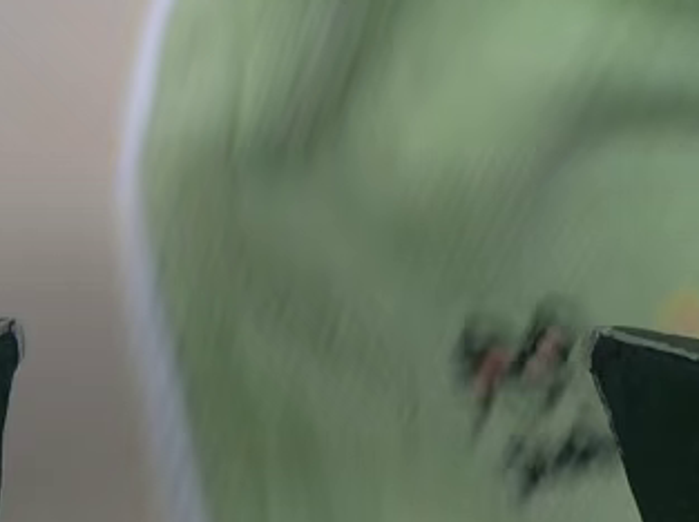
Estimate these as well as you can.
how far behind point (139, 306), depth-wise, is point (677, 39) in cm?
6.0 cm

how far behind point (74, 213), depth-wise, is point (563, 195) in cm?
4.0 cm

How far off is point (123, 373) from whoever took this picture in cm?
16.2 cm

Range to point (224, 271) in cm?
17.4 cm

